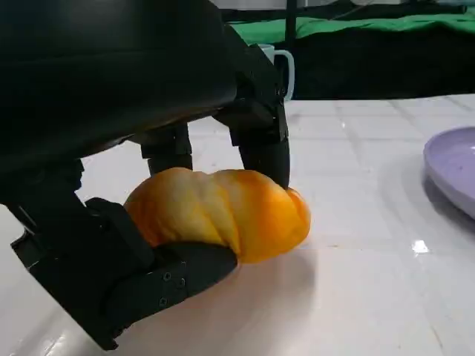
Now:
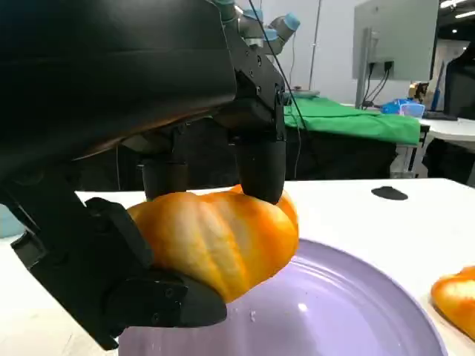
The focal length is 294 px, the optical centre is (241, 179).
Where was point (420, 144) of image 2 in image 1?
out of view
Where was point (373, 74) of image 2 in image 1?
out of view
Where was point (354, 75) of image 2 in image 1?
out of view
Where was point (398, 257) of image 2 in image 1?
out of view
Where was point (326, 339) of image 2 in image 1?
out of view
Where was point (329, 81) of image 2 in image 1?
out of view
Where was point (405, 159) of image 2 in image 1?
out of view
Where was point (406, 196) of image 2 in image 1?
out of view
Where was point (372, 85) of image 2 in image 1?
out of view
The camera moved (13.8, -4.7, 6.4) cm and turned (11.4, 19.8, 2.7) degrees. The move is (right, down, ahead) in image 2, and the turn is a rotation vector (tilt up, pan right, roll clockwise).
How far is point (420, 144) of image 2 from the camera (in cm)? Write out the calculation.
Match in image 1: out of view, so can't triangulate
Depth ≈ 83.6 cm
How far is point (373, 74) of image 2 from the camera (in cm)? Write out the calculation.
Match in image 1: out of view, so can't triangulate
Depth ≈ 135.1 cm
